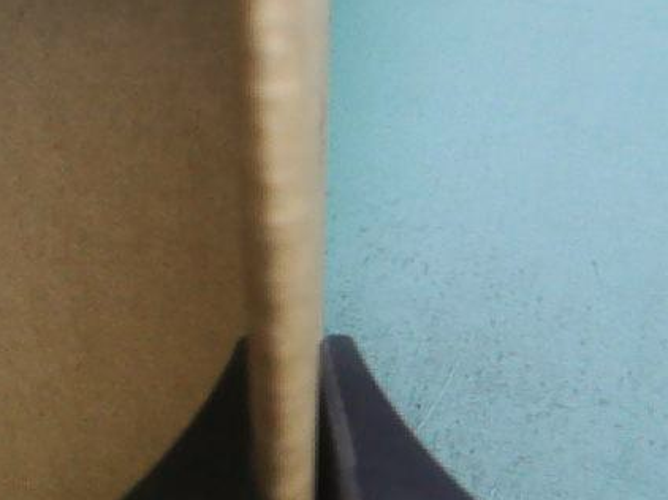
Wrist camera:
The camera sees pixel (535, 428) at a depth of 387 millimeters.
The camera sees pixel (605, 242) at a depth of 421 millimeters.
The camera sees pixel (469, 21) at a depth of 478 millimeters.
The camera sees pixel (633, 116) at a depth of 449 millimeters.
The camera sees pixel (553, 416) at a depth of 389 millimeters.
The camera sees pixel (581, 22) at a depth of 475 millimeters.
